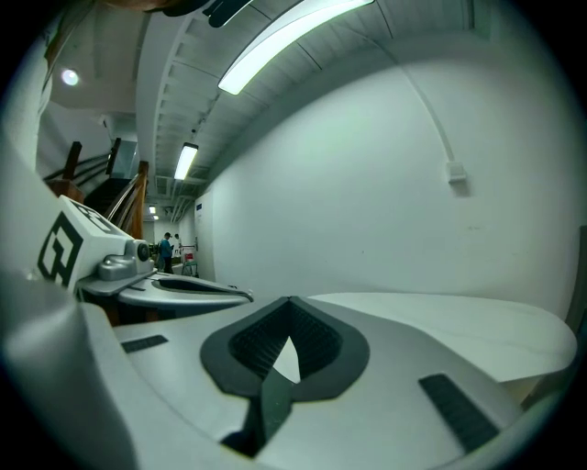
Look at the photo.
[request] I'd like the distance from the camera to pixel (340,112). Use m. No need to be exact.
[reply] It's 0.76 m away.
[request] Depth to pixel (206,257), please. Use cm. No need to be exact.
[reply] 253 cm, roughly.
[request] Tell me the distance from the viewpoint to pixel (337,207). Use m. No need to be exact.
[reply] About 0.83 m.
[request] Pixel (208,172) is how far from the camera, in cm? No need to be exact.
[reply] It's 257 cm away.
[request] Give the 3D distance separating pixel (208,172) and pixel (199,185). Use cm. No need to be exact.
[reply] They're about 77 cm apart.
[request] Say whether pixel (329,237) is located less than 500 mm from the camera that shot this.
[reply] nope
